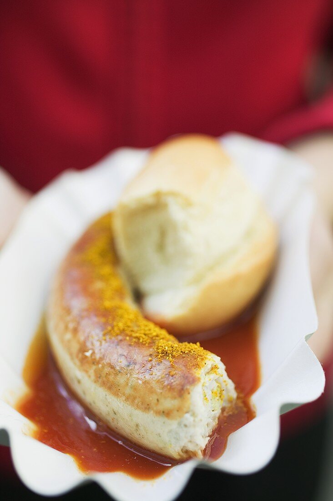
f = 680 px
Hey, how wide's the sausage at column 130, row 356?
1.5 inches

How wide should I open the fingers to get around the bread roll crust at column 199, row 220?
2.8 inches

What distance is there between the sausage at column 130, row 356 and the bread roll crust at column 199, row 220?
3.0 inches

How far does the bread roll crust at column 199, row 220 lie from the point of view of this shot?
11.5 inches

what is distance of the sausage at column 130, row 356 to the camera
9.6 inches

